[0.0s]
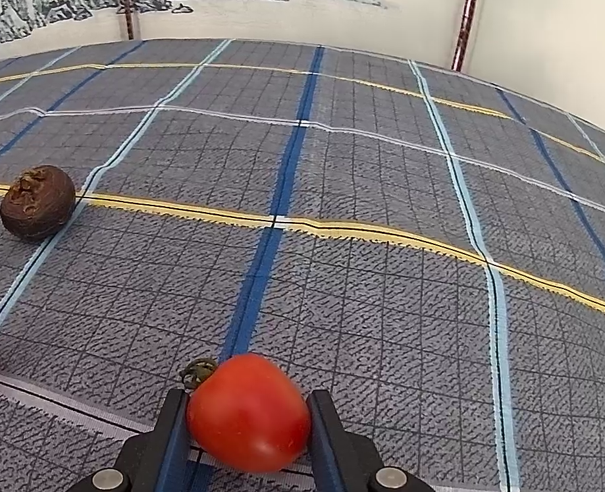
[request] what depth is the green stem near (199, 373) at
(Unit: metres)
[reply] 0.11
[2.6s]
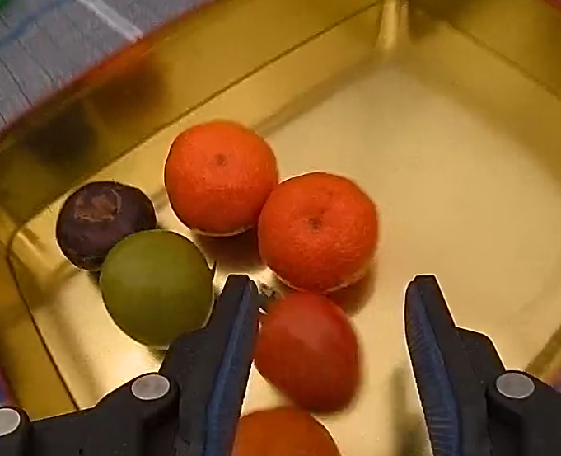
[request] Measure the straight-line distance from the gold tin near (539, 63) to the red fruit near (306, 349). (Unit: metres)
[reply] 0.16
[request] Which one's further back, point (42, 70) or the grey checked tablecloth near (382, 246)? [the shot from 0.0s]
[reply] point (42, 70)
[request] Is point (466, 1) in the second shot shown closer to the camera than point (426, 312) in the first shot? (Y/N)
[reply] N
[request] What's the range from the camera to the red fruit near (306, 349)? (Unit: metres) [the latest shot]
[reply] 0.14
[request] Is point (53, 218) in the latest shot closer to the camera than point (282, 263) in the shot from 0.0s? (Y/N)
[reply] N
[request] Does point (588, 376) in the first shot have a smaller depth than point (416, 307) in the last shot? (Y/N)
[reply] N
